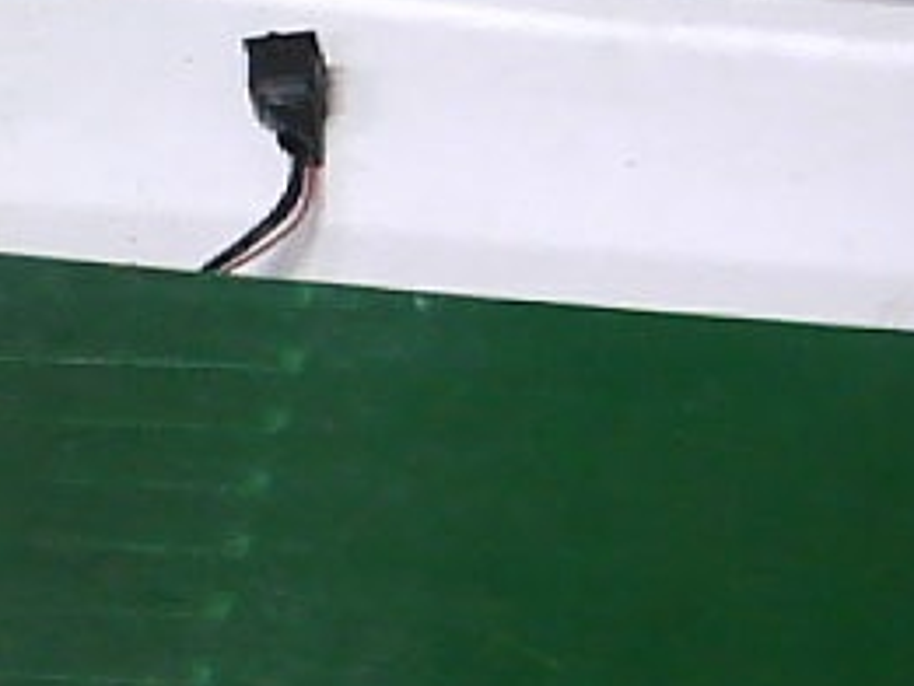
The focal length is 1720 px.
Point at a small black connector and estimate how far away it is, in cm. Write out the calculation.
Location: (285, 61)
Endpoints: (287, 33), (287, 148)
Apparent span = 148 - 33 = 115 px
Real span ≈ 3.4 cm
Distance from the camera = focal length · real span / apparent span = 1720 · 3.4 / 115 = 50.9 cm
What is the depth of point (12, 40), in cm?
51.4
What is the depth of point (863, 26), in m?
0.496
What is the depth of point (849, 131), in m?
0.476
